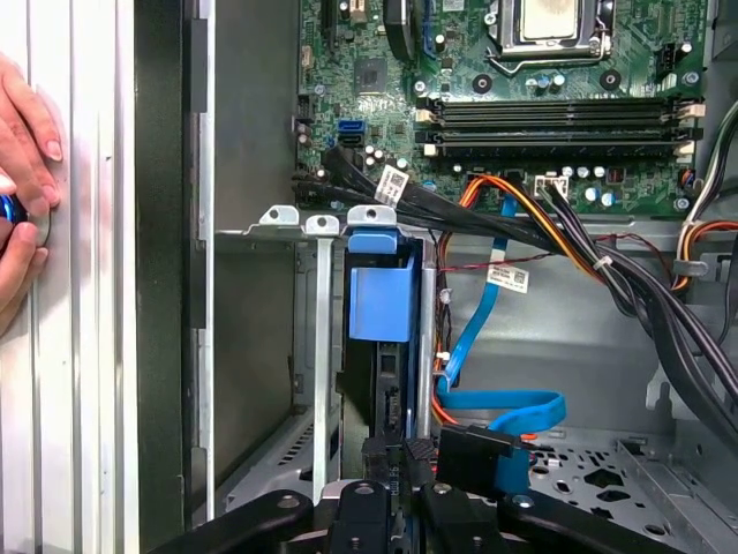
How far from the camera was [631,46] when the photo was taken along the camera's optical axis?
0.893 feet

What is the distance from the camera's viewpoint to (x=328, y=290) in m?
0.17

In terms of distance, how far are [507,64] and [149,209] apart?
0.23 m

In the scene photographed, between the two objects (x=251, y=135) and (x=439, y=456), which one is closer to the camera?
(x=439, y=456)

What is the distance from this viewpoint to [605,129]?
0.27 meters

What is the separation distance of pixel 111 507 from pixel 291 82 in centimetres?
36.9

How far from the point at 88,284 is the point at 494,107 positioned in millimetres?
338

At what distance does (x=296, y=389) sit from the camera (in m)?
0.33

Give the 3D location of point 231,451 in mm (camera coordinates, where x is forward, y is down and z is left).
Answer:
(217, 80, 65)

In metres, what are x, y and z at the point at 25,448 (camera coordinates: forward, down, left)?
(0.392, 0.143, 0.296)

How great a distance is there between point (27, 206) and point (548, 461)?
1.372 ft

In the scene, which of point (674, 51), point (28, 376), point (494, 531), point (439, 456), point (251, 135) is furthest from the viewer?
point (28, 376)

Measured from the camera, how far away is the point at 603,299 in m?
0.30

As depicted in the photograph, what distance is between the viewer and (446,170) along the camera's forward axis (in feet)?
0.96

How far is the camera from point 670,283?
0.28 m

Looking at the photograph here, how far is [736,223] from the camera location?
23.5 centimetres

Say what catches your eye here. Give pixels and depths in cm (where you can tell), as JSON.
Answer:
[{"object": "disk", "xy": [379, 304], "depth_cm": 16.5}, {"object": "blue data cable", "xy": [495, 399]}]

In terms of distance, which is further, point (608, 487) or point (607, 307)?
point (607, 307)
